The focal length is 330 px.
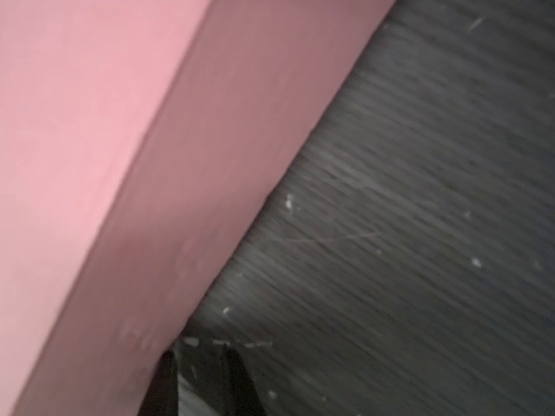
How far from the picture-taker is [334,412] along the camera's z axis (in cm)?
10.2

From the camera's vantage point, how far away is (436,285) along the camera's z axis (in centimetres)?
9.5

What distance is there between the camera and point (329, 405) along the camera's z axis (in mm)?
102

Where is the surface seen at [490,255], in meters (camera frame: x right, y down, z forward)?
(0.048, 0.010, 0.093)

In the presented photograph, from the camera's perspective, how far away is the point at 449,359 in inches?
3.85

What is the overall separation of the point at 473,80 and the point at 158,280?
8.3 cm

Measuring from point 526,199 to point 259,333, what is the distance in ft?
0.231

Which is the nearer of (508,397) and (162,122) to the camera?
(162,122)

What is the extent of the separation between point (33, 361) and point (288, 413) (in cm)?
7.2

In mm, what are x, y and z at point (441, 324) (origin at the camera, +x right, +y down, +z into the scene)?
(39, 26, 96)

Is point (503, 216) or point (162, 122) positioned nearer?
point (162, 122)

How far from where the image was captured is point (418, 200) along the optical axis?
0.297 ft

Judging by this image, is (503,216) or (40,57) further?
(503,216)

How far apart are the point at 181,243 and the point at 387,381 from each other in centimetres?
6.5

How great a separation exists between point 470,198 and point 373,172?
22 mm

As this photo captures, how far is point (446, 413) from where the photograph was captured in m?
0.101

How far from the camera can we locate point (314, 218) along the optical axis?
0.302 feet

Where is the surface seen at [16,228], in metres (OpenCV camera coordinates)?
(-0.044, 0.004, 0.049)

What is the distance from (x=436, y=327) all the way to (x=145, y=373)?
0.078 m

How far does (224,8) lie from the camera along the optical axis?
0.046m

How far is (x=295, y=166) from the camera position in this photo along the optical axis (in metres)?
0.090
